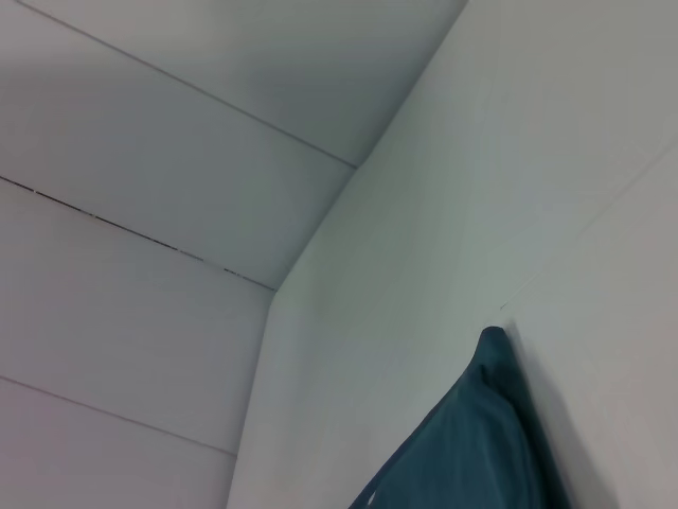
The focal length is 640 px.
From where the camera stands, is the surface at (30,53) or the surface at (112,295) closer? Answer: surface at (30,53)
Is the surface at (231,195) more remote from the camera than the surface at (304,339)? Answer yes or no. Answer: Yes
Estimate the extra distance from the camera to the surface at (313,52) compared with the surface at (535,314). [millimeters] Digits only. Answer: 530
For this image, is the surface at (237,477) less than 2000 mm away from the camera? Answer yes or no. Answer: Yes
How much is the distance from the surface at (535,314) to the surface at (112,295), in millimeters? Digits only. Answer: 923
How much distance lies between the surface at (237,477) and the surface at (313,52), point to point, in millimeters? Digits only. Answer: 677
